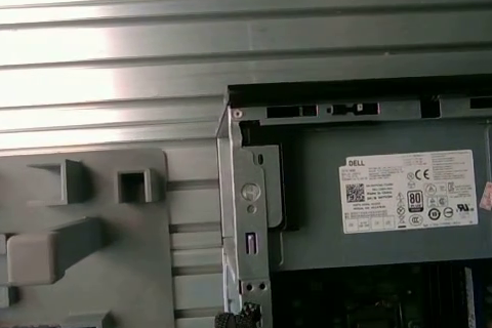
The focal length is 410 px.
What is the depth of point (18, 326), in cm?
36.7
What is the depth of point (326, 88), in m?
0.21
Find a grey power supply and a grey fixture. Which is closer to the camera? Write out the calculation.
Grey power supply: at (385, 209), depth ≈ 22.6 cm
Grey fixture: at (130, 271), depth ≈ 37.2 cm
Comparison: 22.6 < 37.2
Closer: grey power supply
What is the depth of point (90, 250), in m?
0.35
